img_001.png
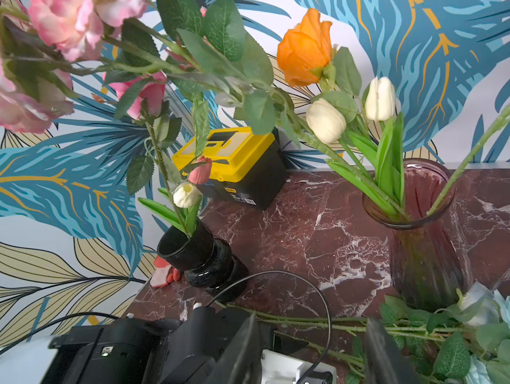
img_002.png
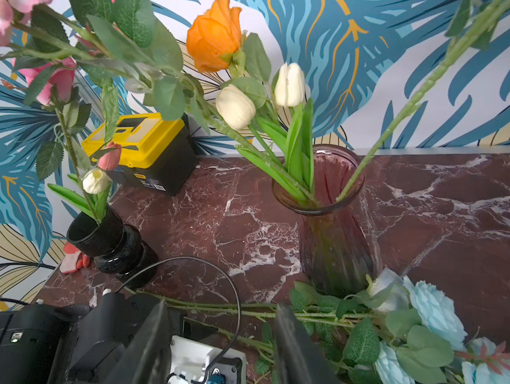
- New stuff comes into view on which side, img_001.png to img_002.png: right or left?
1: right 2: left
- 1
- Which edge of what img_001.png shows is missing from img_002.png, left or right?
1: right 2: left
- 2
